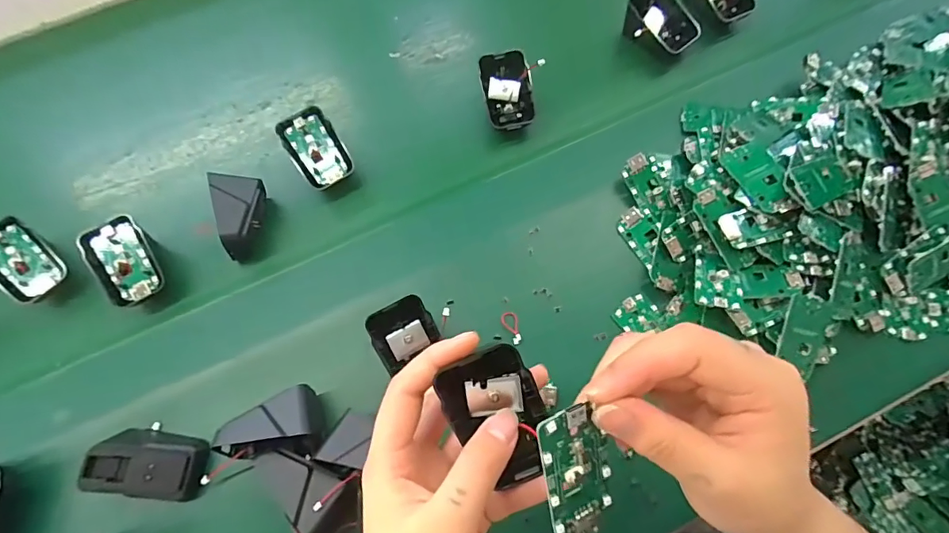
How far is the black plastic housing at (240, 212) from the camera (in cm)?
38.9
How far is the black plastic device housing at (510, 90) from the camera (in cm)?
42.0
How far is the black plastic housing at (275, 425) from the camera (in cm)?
32.0
